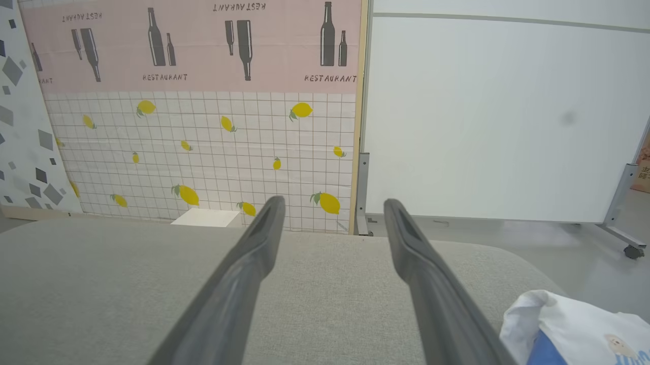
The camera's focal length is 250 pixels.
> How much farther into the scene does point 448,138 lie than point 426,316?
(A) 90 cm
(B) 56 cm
(A) 90 cm
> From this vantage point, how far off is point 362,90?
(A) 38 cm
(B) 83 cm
(B) 83 cm
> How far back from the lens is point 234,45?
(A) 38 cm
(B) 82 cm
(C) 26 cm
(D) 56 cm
(B) 82 cm
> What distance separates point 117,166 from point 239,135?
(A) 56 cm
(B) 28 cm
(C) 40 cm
(A) 56 cm
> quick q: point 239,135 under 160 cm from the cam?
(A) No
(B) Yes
(B) Yes
